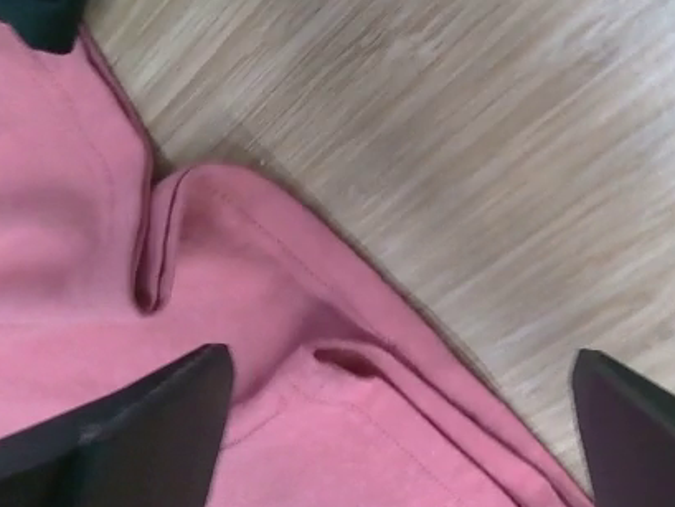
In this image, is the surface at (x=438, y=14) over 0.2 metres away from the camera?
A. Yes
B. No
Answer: B
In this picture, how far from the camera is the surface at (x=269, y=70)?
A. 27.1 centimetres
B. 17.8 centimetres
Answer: B
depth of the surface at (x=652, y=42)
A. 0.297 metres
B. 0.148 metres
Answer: B
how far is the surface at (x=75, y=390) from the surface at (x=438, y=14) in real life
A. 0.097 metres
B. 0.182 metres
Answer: B
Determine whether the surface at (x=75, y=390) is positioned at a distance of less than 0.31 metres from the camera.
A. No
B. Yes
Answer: B
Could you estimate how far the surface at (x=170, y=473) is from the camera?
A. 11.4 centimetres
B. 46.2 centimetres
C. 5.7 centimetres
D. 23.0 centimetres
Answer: A
